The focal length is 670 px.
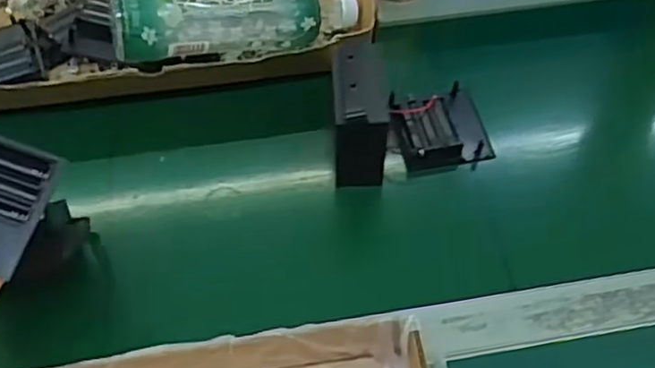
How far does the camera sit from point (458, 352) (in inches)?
17.92

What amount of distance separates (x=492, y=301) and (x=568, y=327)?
0.182 ft

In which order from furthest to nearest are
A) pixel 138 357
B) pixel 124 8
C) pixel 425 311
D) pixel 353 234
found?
pixel 353 234
pixel 124 8
pixel 425 311
pixel 138 357

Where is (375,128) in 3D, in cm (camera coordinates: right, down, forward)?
(3.7, -4.3, 51.3)

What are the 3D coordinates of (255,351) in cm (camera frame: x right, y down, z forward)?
(-4.5, 10.5, 42.1)

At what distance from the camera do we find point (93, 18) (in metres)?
0.625

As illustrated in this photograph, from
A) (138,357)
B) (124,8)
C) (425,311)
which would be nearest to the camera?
(138,357)

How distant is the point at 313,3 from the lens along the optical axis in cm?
59.6

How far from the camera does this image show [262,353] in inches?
16.57

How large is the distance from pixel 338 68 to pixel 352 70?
1.3cm

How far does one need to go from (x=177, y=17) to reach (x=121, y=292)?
0.240m

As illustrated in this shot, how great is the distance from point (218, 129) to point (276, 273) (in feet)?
0.748

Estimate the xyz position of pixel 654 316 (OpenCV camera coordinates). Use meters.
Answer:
(0.238, 0.096, 0.484)

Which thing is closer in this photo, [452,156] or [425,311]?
[425,311]

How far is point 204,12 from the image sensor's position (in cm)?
56.7

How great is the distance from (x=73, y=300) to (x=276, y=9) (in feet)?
0.979

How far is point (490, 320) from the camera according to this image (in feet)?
1.579

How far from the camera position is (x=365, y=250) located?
0.628m

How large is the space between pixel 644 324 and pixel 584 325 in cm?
4.7

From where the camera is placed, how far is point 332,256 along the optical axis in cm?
62.0

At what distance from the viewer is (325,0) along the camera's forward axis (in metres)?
0.700

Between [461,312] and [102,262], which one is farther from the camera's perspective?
[102,262]
